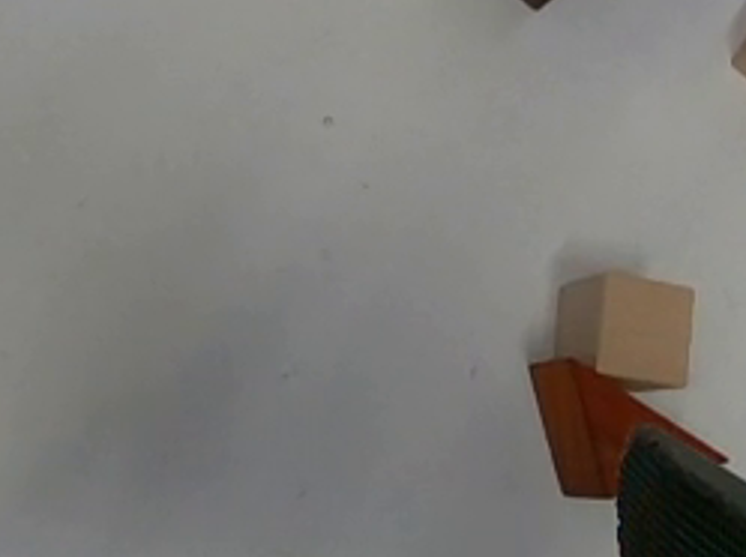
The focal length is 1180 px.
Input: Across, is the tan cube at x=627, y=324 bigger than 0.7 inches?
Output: yes
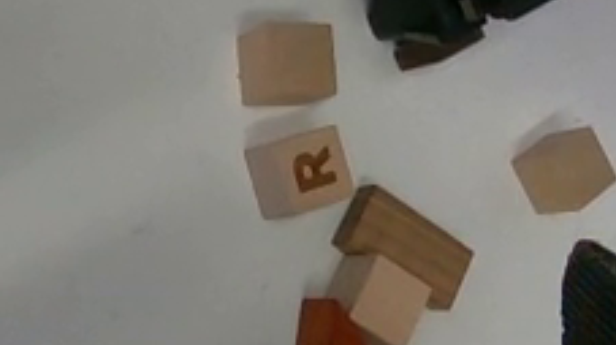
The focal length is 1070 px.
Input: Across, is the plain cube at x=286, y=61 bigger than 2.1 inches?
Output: no
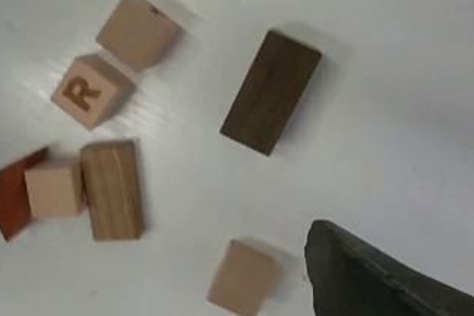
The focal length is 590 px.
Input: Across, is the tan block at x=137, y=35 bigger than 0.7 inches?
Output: yes
